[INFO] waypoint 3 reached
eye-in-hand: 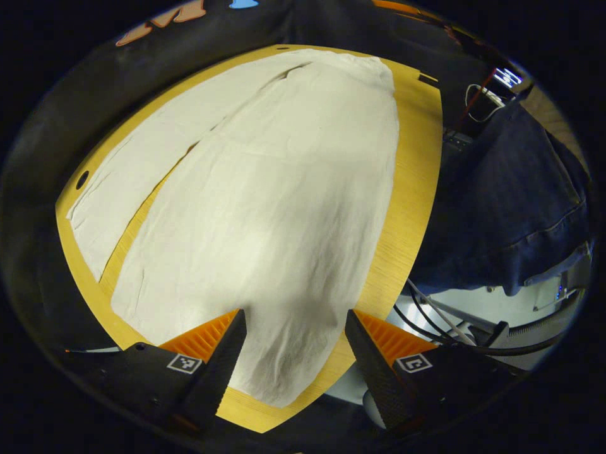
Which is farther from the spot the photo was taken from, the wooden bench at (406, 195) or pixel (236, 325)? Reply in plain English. Between pixel (236, 325) and the wooden bench at (406, 195), the one that lies farther from the camera is the wooden bench at (406, 195).
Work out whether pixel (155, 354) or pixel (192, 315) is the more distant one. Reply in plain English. In this photo, of pixel (155, 354) and pixel (192, 315), the more distant one is pixel (192, 315).
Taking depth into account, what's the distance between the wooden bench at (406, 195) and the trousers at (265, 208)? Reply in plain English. The vector from the wooden bench at (406, 195) to the trousers at (265, 208) has a length of 156mm.
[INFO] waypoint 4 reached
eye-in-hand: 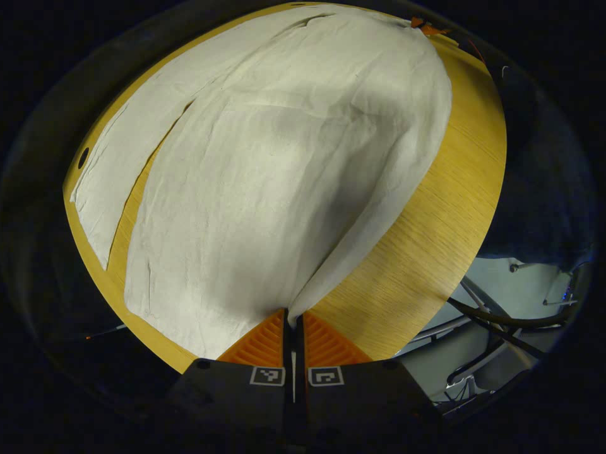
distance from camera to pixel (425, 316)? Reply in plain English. Pixel (425, 316) is at a depth of 127mm.
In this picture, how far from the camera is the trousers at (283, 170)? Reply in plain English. Relative to the camera, the trousers at (283, 170) sit at a depth of 144mm.
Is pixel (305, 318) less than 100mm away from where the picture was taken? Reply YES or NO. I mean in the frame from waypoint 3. NO
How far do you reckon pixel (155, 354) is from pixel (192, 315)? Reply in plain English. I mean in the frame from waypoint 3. The direct distance between pixel (155, 354) and pixel (192, 315) works out to 117mm.
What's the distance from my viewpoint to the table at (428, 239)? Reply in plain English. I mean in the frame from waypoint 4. The depth at the table at (428, 239) is 129mm.
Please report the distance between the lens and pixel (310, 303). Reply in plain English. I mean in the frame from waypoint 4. Relative to the camera, pixel (310, 303) sits at a depth of 137mm.
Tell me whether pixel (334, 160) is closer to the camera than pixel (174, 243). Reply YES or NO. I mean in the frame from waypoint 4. YES
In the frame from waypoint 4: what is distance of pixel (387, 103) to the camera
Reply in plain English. Relative to the camera, pixel (387, 103) sits at a depth of 130mm.
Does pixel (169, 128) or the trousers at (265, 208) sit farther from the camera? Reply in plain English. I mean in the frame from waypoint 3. Ranking pixel (169, 128) and the trousers at (265, 208) by depth, the farther comes out as pixel (169, 128).
